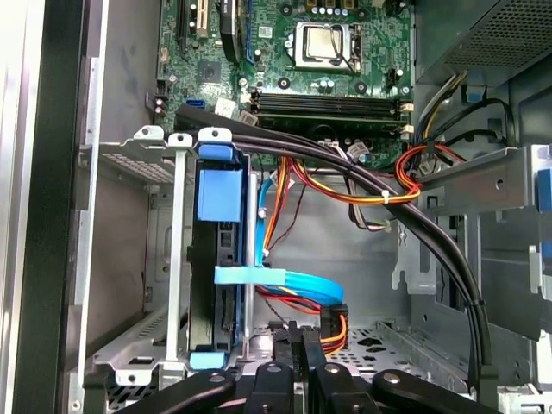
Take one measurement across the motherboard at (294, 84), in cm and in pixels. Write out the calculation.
True size ~ 24.3 cm
Endpoints: (157, 84), (410, 84)
Size in pixels = 410 - 157 = 253 px
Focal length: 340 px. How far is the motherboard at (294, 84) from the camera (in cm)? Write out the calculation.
Distance = focal length * true size / size in pixels = 340 * 24.3 / 253 = 32.7 cm
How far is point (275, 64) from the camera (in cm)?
32.9
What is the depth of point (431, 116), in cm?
32.1
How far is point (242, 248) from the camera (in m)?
0.185
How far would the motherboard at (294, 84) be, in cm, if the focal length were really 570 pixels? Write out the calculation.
Distance = focal length * true size / size in pixels = 570 * 24.3 / 253 = 54.7 cm
